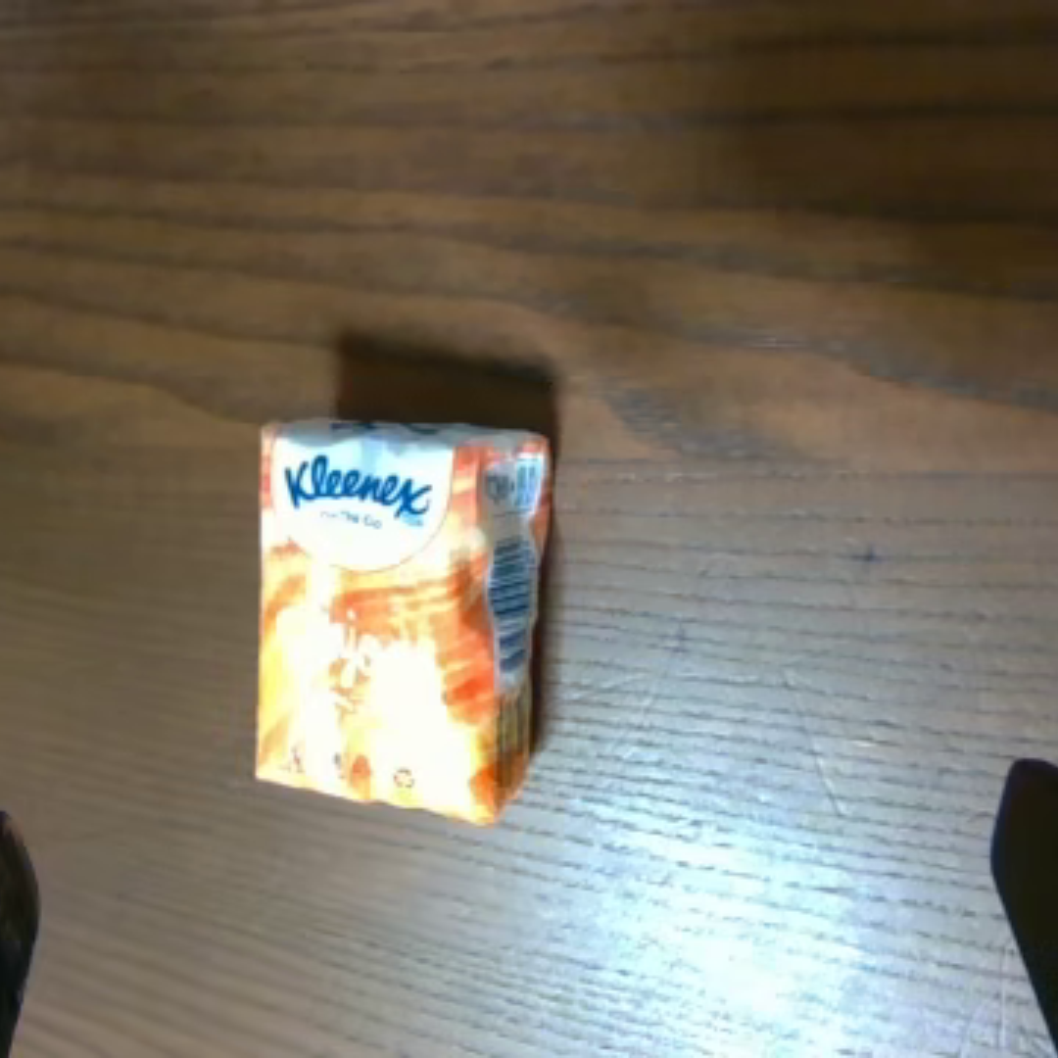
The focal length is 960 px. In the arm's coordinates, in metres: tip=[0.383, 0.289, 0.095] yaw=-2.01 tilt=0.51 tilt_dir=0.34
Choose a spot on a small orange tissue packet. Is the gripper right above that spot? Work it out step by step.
Small orange tissue packet: at (407, 509)
Going straight down, the gripper lands at: (678, 667)
Error right in the picture ≈ -0.042 m
Error up in the picture ≈ 0.032 m
Picture right, in the arm's axes = (cos(yaw), sin(yaw)) = (cos(-2.01), sin(-2.01)) = (-0.425, -0.905)
Picture up, in the arm's axes = (-sin(yaw), cos(yaw)) = (0.905, -0.425)
Move = error right · picture right + error up · picture up = -0.042 · (-0.425, -0.905) + 0.032 · (0.905, -0.425) = (0.047, 0.024) m
New position = tip + move = (0.383, 0.289) + (0.047, 0.024) = (0.430, 0.313) m
Length of the move = √(0.047² + 0.024²) = 0.053 m
Lined up (within 0.02 m)? 0.053 ≥ 0.02, so no
